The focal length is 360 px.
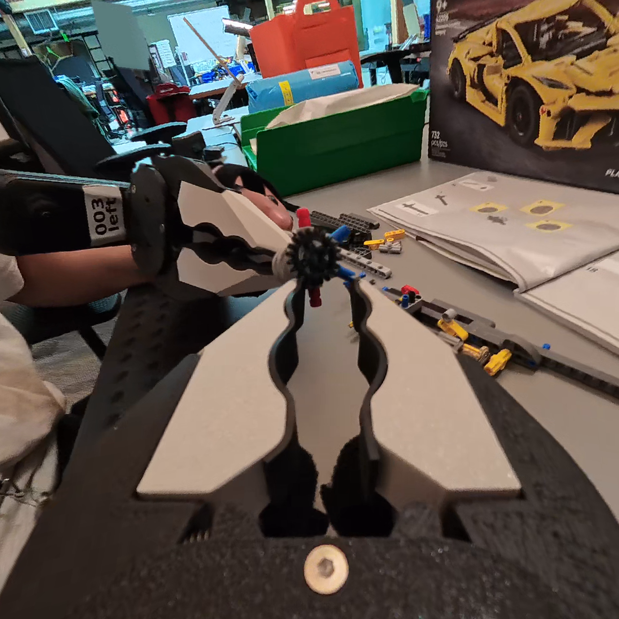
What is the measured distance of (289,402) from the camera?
81mm

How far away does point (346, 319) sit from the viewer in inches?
12.11

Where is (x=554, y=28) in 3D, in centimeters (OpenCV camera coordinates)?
(26.8, -30.4, 38.7)

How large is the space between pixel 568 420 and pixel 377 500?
0.12 meters

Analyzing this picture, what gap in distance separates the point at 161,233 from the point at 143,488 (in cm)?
21.2

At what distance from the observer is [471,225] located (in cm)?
37.5

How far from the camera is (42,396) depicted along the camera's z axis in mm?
285

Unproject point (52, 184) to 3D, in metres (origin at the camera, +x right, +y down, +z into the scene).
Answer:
(-0.147, -0.071, 0.221)

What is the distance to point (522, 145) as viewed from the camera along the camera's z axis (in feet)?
1.53

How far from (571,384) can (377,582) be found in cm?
22.4

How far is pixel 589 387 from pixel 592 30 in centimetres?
38.2

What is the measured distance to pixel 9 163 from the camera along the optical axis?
722 mm

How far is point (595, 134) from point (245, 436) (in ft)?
1.67

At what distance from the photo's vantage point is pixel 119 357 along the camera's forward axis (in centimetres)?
29.3

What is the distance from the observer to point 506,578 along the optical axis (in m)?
0.05

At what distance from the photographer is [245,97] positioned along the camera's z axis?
2.66 meters

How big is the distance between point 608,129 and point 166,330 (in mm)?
494

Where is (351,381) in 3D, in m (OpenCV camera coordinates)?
(0.030, 0.051, 0.250)
